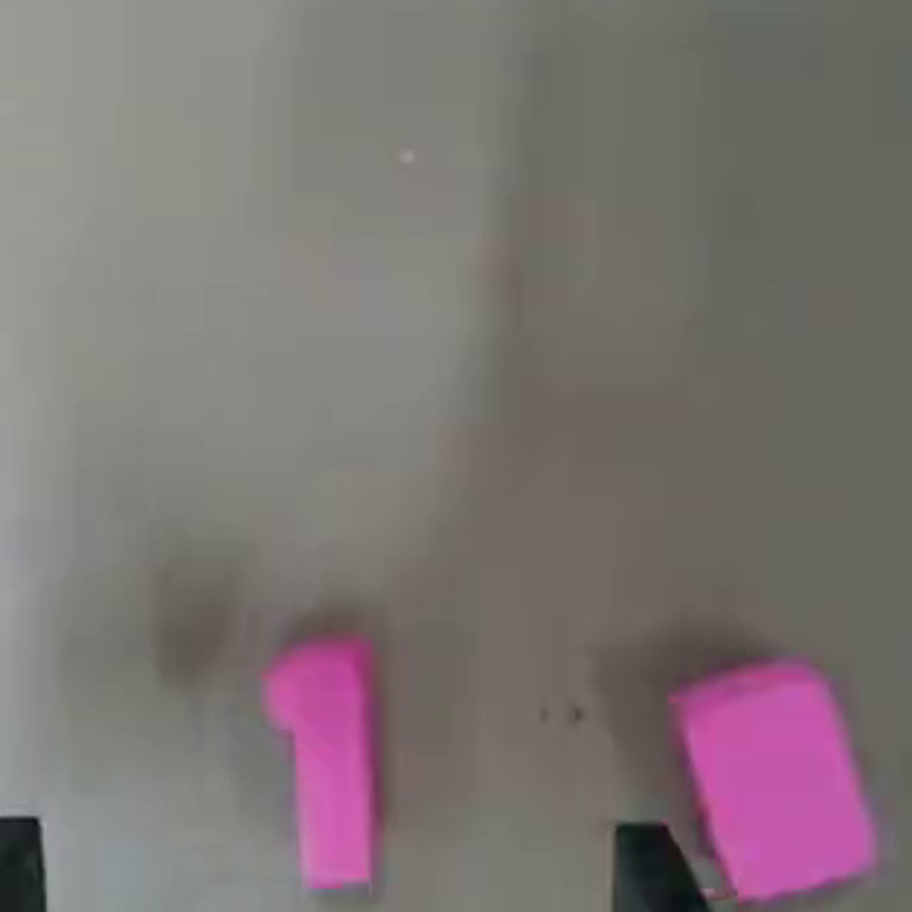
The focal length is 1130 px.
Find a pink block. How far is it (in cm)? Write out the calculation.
Pixel: (759, 730)
Edge pixels: (742, 668), (809, 887)
Size in pixels = √((809 - 742)² + (887 - 668)²) = 229 px
True size ≈ 3.5 cm
Distance = focal length · true size / size in pixels = 1130 · 3.5 / 229 = 17.3 cm
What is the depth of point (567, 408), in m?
0.179
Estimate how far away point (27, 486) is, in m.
0.186
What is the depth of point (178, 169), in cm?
17.8
